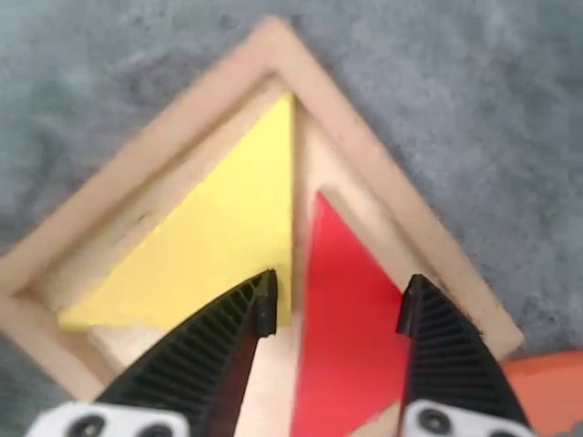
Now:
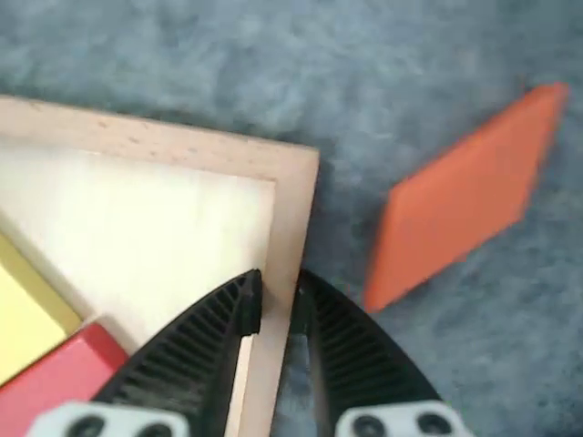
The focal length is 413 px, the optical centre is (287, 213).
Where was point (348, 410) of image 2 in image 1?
on the gripper
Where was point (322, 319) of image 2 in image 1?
on the gripper
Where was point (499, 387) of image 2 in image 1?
out of view
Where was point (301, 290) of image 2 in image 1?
on the gripper
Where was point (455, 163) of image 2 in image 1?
[547, 375]
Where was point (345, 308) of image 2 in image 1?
on the gripper
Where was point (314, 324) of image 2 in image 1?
on the gripper
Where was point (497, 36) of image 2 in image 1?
out of view
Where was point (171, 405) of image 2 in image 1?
on the gripper
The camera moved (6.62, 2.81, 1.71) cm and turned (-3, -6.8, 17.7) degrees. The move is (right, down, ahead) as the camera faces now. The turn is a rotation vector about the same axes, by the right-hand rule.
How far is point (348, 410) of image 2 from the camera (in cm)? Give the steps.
In image 1: it moves with the camera, so can't triangulate
Estimated depth ≈ 7.8 cm
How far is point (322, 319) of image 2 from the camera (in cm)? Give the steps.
In image 1: it moves with the camera, so can't triangulate
Estimated depth ≈ 10.4 cm
